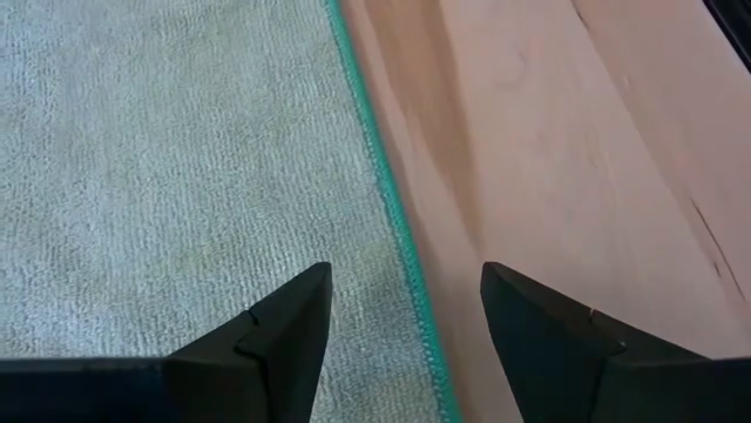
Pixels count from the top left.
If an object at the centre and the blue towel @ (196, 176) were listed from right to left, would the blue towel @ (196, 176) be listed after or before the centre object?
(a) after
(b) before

a

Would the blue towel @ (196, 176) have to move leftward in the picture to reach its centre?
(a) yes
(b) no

b

